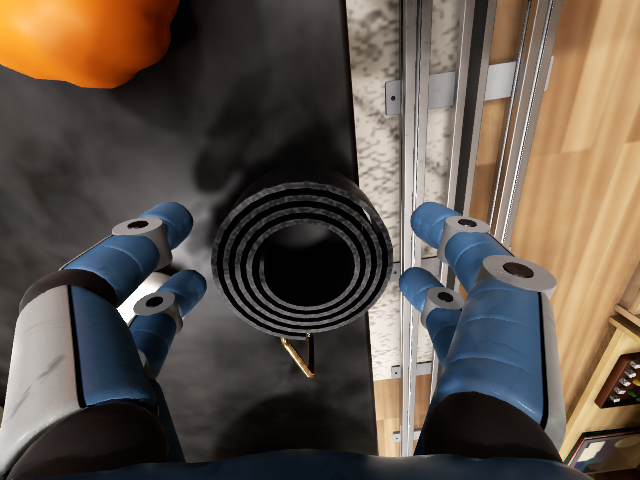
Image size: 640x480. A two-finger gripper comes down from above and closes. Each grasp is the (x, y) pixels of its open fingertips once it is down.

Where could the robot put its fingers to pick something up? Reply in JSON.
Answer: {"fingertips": [[198, 208], [303, 242]]}

